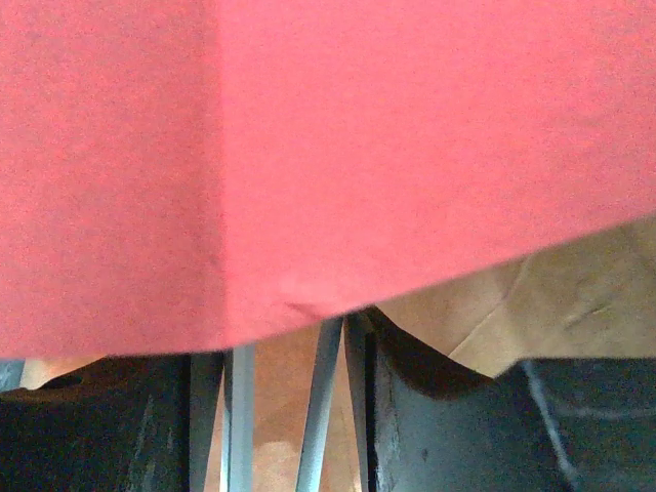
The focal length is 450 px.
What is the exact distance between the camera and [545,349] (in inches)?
6.78

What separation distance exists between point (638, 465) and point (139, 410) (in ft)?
0.212

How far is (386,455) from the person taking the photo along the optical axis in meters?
0.069

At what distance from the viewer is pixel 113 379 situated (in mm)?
73

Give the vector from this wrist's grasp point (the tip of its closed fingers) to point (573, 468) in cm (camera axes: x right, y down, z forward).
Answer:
(3.0, -0.3, -11.9)

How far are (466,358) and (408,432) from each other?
15.4 centimetres

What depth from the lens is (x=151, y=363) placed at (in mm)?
83

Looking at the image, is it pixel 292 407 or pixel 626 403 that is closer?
pixel 626 403

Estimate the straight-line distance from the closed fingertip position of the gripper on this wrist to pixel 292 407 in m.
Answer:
0.065

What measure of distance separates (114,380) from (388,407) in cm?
4.5

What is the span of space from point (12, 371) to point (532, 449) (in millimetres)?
192

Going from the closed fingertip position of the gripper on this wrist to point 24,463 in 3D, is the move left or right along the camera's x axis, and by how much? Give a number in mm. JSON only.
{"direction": "left", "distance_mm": 19}

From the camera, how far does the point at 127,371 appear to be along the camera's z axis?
0.257 ft

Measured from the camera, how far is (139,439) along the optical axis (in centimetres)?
6.9

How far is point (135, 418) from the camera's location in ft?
0.221

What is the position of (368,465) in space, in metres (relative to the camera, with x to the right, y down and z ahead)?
(0.008, 0.046, 0.094)

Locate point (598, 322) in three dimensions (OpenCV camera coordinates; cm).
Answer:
(8.9, 2.5, 15.0)

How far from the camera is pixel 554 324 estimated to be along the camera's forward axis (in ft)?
0.547

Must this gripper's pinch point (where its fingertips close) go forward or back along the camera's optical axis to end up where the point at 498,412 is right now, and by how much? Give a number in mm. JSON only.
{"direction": "back", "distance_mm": 111}

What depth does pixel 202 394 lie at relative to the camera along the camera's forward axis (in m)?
0.107

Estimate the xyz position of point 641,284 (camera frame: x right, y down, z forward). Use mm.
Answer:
(92, 11, 135)

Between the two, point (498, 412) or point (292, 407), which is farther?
point (292, 407)
